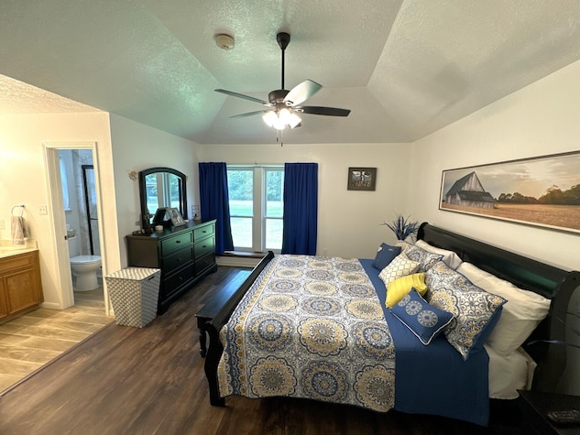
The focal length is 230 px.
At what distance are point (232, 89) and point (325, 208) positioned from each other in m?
2.55

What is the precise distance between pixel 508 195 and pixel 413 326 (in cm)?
138

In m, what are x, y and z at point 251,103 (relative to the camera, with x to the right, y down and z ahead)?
(-0.57, -1.71, 3.36)

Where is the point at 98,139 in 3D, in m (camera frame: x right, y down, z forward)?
(-2.22, -0.90, 2.61)

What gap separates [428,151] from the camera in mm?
3403

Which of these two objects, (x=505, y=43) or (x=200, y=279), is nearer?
(x=505, y=43)

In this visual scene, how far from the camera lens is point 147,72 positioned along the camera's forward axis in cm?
227

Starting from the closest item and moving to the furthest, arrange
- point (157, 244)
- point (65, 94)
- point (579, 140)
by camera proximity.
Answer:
point (579, 140)
point (65, 94)
point (157, 244)

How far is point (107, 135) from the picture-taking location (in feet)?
8.52

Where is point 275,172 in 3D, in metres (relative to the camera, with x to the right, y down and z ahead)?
(-0.30, -0.93, 4.67)

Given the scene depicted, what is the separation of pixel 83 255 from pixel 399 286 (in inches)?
202

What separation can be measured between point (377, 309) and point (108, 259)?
3.15 meters

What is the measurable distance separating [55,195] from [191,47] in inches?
97.7

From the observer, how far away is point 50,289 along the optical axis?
116 inches

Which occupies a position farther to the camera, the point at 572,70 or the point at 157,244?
the point at 157,244

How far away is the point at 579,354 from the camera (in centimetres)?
139

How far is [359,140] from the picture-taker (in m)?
4.09

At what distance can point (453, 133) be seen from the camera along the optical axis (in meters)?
2.75

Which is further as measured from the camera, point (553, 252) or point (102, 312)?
point (102, 312)

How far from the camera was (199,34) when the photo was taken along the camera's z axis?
1926 millimetres

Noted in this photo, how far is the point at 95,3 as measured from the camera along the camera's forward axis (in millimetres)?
1511

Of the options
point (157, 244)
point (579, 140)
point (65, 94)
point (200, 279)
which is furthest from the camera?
point (200, 279)

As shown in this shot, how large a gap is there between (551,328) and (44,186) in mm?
4878
